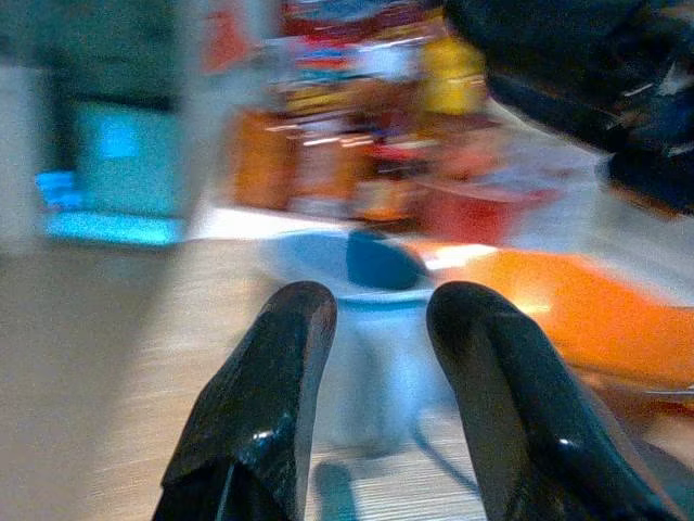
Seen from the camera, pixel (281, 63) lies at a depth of 0.538 m.
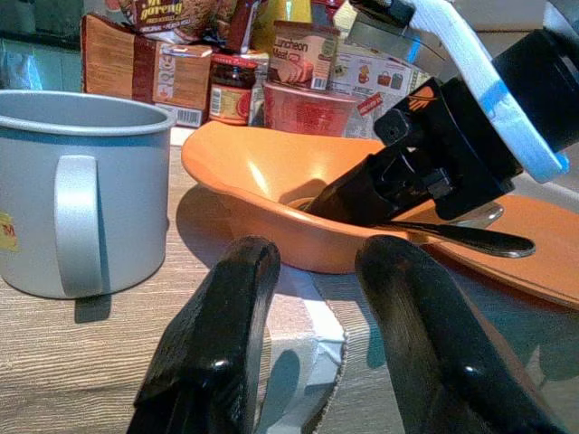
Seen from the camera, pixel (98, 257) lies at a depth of 0.134 m.
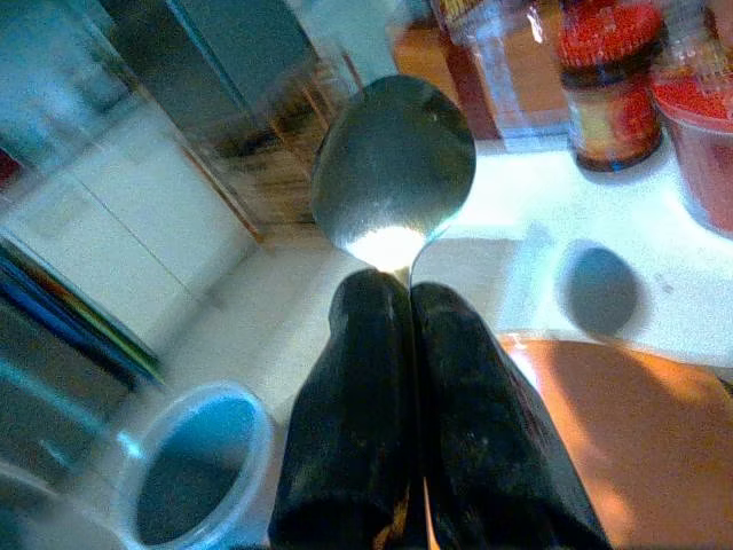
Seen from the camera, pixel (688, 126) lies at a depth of 0.236 m.
